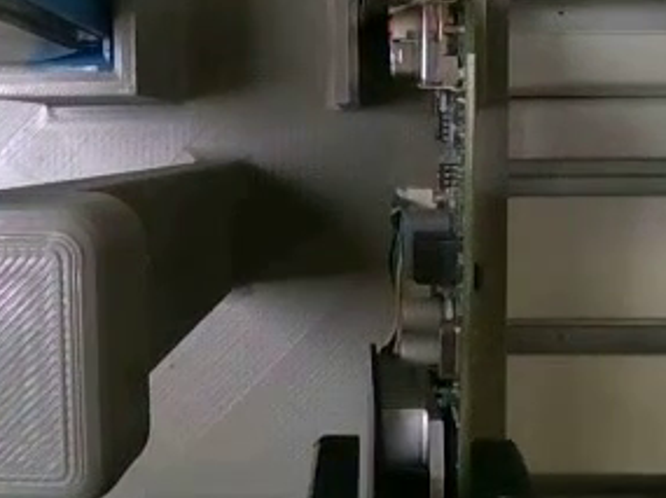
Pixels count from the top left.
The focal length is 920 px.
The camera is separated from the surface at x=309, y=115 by 0.220 m.
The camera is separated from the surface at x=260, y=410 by 0.228 m.
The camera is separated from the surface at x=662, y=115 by 0.222 m.
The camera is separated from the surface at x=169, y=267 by 0.147 m.
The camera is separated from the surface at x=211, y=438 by 0.230 m.
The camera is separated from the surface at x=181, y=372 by 0.229 m.
